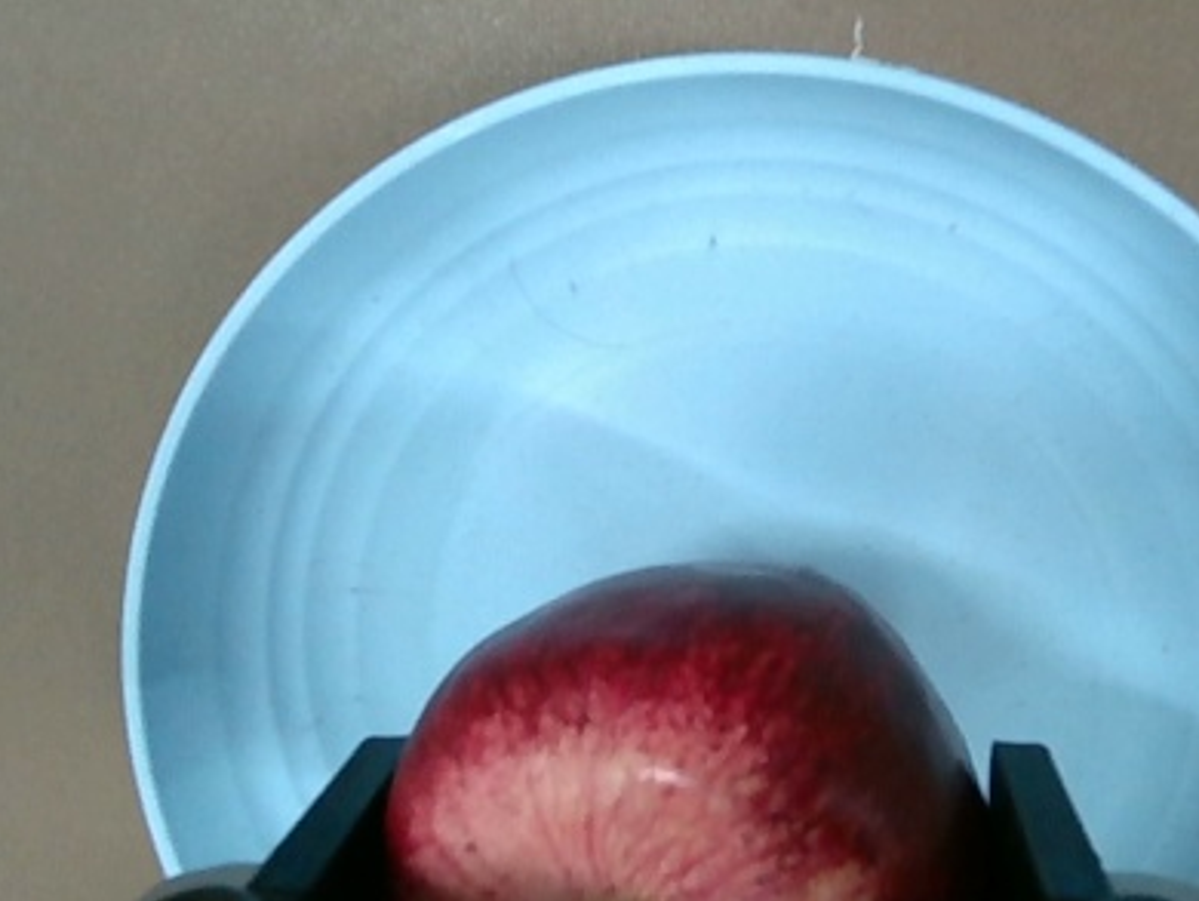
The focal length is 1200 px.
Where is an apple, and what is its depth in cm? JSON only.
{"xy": [690, 813], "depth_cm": 11.4}
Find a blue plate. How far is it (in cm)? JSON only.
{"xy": [840, 318], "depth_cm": 19.0}
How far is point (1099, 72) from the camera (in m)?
0.186
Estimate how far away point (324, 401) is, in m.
0.190
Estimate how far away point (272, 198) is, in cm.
20.1
